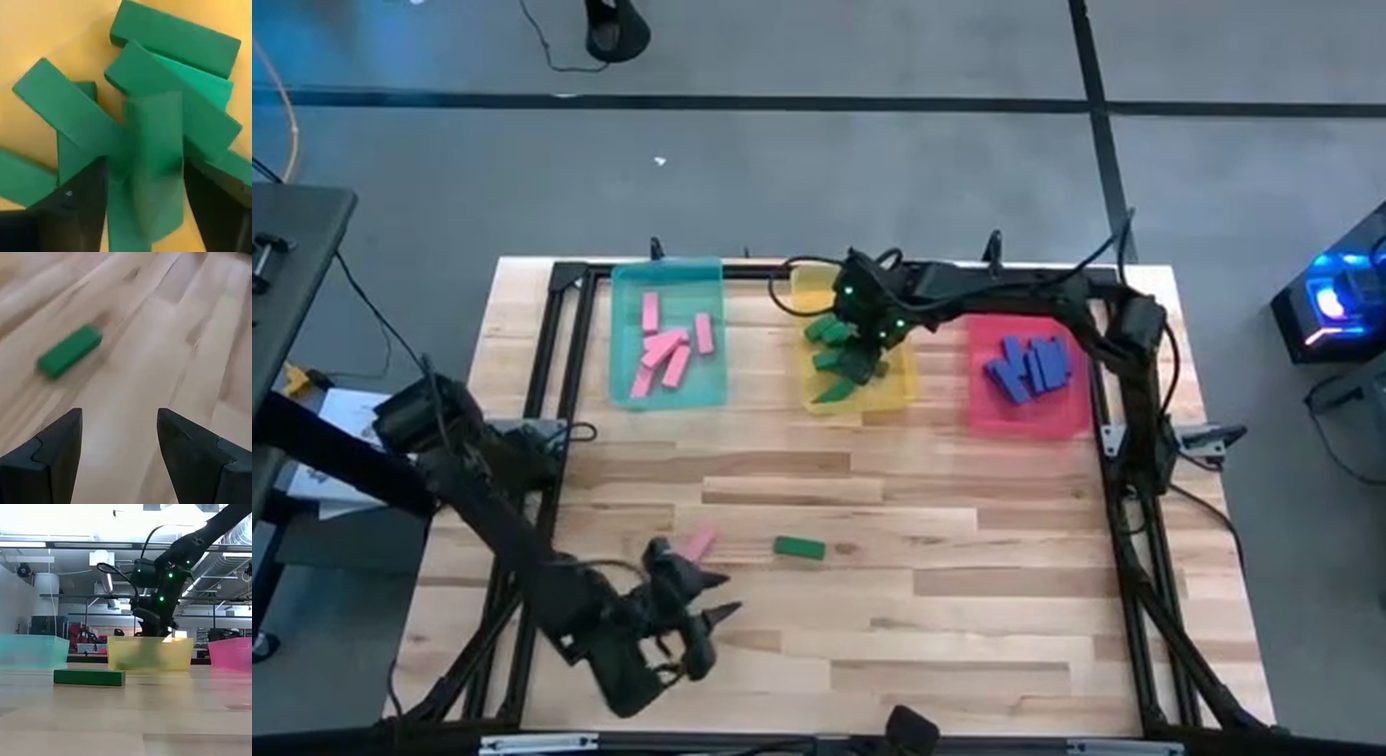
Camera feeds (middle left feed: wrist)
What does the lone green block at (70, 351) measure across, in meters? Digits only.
0.026

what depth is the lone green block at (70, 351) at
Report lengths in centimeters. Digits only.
22.3

